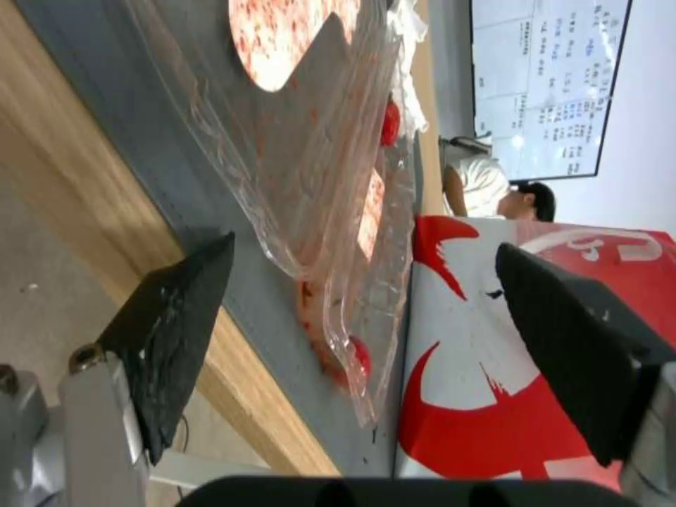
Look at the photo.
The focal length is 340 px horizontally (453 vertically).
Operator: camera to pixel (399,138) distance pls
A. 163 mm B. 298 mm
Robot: B. 298 mm
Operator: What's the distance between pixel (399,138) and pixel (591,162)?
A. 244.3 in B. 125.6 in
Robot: B. 125.6 in
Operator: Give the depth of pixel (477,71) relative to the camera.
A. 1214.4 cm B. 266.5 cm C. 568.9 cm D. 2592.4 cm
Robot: B. 266.5 cm
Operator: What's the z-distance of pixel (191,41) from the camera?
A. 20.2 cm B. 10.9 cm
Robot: B. 10.9 cm
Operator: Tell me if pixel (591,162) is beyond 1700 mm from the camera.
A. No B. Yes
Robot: B. Yes
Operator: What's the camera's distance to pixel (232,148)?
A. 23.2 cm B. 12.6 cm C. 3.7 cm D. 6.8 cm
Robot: B. 12.6 cm
